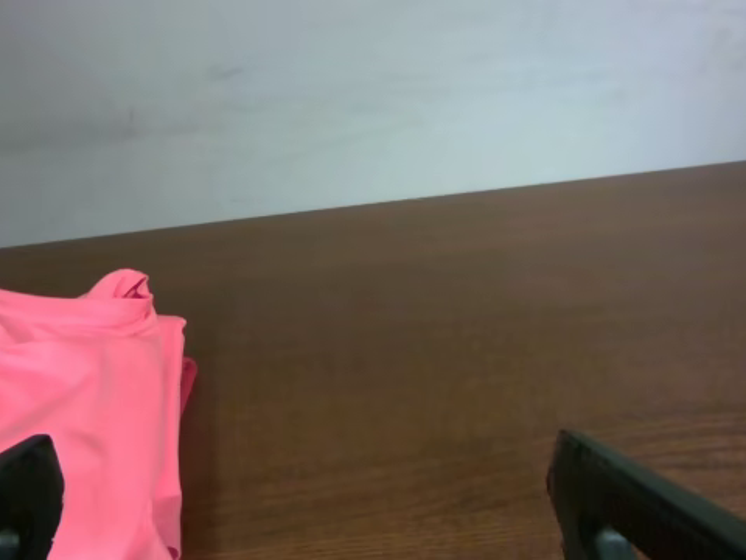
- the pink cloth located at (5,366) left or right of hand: left
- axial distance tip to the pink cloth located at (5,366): 16 cm
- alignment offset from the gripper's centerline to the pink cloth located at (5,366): left: 17 cm, down: 10 cm
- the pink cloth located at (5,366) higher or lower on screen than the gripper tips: higher
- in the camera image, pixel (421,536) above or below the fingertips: below
